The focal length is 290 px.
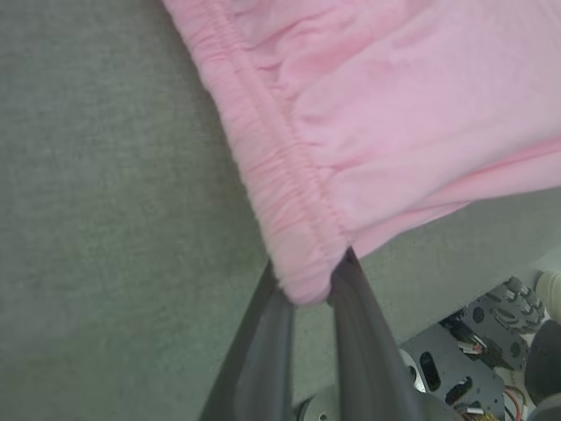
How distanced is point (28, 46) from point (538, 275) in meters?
1.005

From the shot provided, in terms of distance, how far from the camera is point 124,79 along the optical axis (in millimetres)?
113

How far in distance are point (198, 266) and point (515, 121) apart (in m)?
0.193

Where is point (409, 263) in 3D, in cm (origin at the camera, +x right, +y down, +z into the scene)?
(7.4, 3.0, 16.0)

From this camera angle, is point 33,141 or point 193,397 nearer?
point 33,141

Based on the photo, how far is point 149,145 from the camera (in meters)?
0.116

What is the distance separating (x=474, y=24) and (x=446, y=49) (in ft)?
0.117

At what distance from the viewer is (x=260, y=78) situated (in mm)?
107

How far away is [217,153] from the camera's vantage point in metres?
0.124

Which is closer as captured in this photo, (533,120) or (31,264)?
(31,264)

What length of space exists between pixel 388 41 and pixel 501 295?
45.4 cm

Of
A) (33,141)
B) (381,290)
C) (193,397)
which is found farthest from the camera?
(381,290)

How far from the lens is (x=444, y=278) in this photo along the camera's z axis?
6.67 inches

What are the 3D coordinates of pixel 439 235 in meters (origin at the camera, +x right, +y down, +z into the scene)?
(0.096, 0.015, 0.166)

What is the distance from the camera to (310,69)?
124 mm

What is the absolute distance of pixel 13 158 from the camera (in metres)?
0.104

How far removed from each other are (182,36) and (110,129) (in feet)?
0.150

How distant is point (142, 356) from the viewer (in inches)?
4.80

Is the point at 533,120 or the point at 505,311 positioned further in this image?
the point at 505,311

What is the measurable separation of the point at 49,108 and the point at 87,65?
2.2 centimetres

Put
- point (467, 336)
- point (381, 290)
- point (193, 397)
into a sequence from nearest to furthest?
point (193, 397) < point (381, 290) < point (467, 336)

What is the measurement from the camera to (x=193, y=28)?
109mm

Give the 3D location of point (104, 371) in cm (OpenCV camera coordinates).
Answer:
(-7.0, 6.4, 11.8)
